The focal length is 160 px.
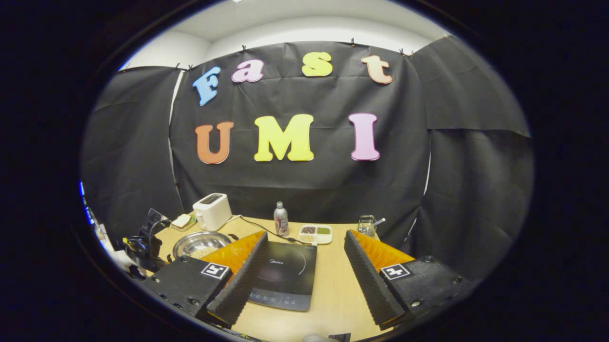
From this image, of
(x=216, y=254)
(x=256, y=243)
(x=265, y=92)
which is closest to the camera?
(x=216, y=254)

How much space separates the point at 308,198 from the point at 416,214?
2.362 feet

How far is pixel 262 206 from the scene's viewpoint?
90.5 cm

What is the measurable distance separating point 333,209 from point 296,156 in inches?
15.88

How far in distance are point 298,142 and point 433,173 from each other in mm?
805

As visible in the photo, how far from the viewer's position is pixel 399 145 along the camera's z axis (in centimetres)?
71.2

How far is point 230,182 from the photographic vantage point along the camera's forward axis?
895 millimetres

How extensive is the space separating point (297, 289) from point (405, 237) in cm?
88.3

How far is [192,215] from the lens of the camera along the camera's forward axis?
726mm

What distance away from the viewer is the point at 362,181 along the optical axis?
31.21 inches

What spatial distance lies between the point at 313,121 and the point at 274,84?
0.389m

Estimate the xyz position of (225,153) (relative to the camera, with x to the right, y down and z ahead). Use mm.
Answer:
(-501, -156, 861)

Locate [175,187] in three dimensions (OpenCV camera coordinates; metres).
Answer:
(-1.039, 0.117, 0.884)

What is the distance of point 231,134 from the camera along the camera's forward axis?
84.5 cm

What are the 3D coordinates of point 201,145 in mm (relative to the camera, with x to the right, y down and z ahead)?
(-707, -233, 855)

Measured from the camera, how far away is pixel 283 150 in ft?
2.754

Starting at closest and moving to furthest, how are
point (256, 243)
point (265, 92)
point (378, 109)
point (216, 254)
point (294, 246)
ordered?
point (216, 254) < point (256, 243) < point (294, 246) < point (378, 109) < point (265, 92)

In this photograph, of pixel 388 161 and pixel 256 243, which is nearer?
pixel 256 243

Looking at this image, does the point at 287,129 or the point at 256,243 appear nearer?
the point at 256,243

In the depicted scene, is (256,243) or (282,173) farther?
(282,173)

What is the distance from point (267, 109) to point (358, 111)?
526 millimetres

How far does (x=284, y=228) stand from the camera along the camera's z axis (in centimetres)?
66.6

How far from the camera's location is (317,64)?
2.403 feet
